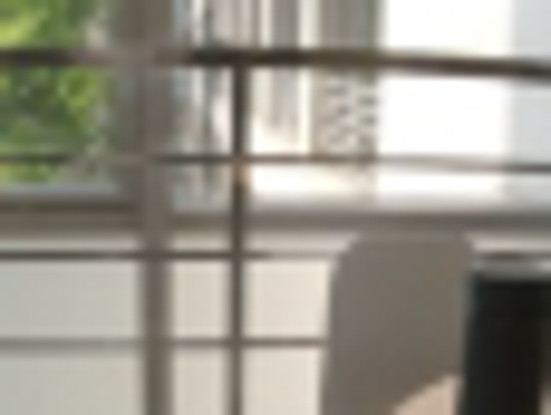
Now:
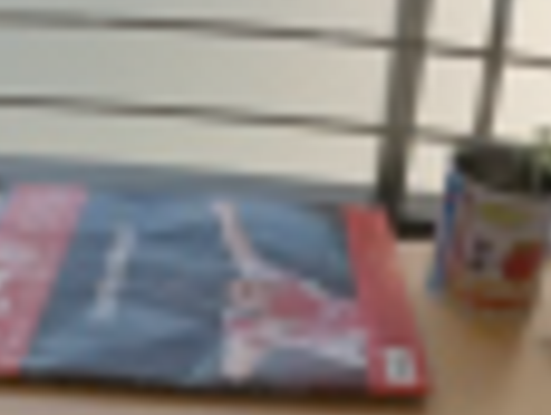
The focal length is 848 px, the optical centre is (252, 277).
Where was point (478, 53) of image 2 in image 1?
[219, 343]
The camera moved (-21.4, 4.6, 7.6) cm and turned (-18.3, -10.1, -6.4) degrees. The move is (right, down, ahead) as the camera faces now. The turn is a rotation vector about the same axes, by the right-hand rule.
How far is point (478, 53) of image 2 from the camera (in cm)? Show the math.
Same point in image 1: (219, 343)
Lens distortion: too large to triangulate
Depth by eye ≈ 176.7 cm
